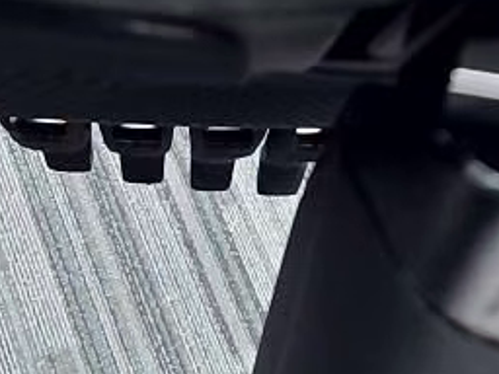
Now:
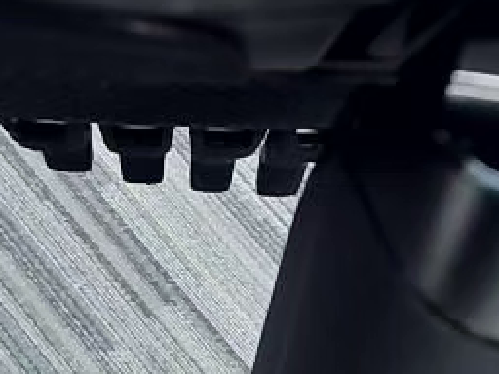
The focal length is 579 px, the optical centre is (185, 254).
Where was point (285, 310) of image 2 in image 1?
on the gripper
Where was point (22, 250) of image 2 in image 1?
[126, 241]
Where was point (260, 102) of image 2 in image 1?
on the gripper
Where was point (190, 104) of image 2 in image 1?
on the gripper
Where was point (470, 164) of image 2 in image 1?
on the gripper
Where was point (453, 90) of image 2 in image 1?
on the gripper
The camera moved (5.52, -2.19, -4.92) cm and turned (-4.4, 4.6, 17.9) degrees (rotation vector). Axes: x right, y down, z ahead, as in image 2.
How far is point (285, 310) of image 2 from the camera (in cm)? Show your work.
Same point in image 1: it moves with the camera, so can't triangulate
Estimated depth ≈ 6.4 cm
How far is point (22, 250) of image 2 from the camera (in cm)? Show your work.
Same point in image 1: (126, 241)
Lens distortion: small
With the camera's turn undone = (126, 241) rotated by (4.4, -4.6, -17.9) degrees = (71, 223)
Parallax in x = 71 − 22 = 49 px
Pixels from centre = 71 − 185 = -114 px
Depth = (focal length × move right − pixels from centre × move ahead) / parallax = (579 × 5.52 − (-114) × (-4.92)) / 49 = (3196.08 − 560.88) / 49 = 2635.2 / 49 = 53.8 cm
